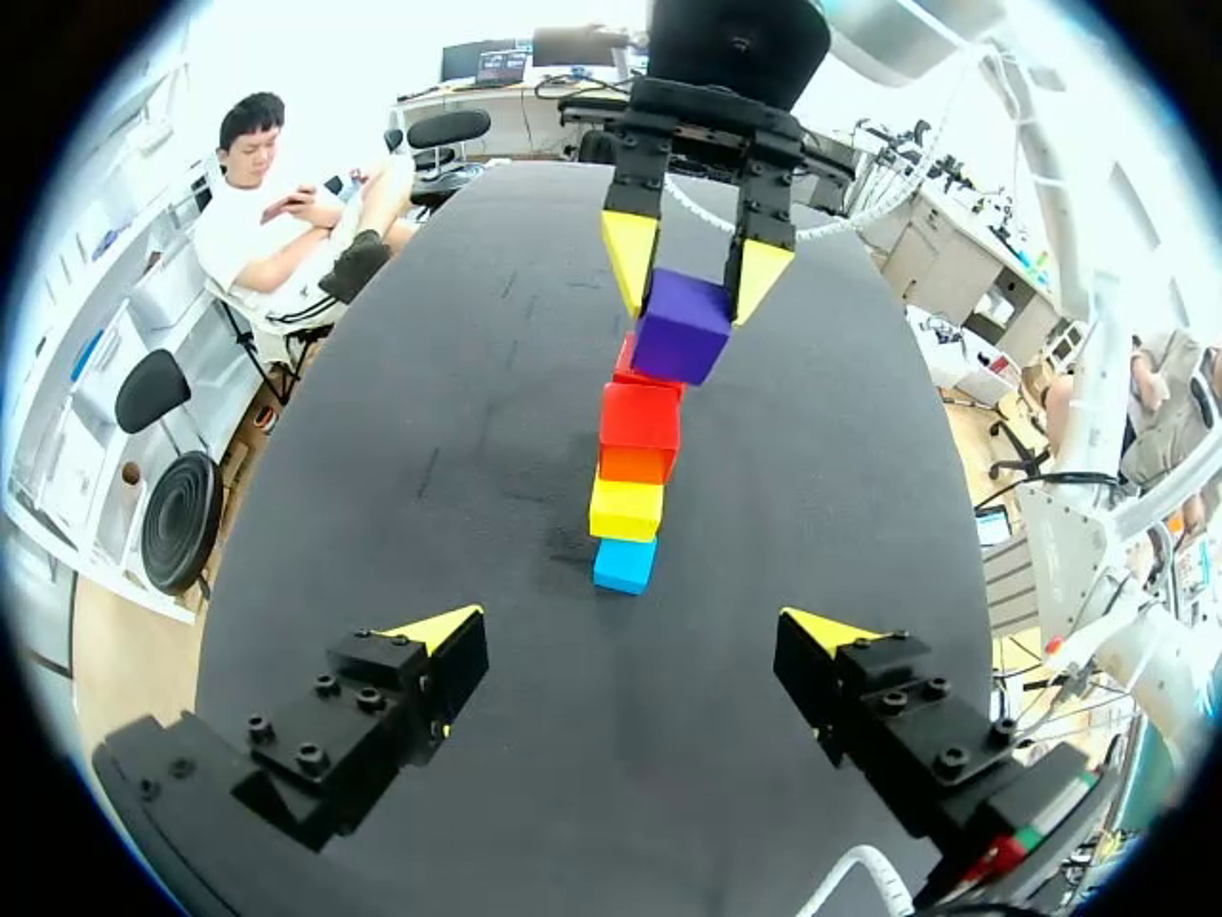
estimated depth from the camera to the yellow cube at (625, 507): 171 millimetres.
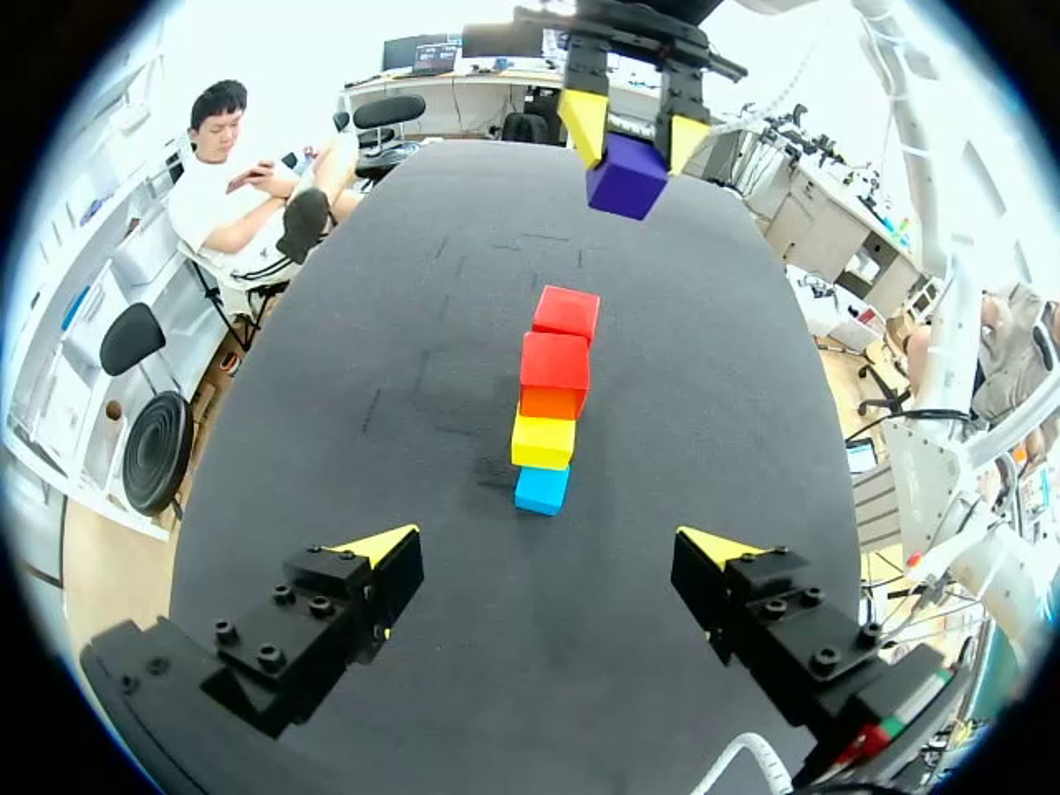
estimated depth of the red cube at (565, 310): 176 millimetres.
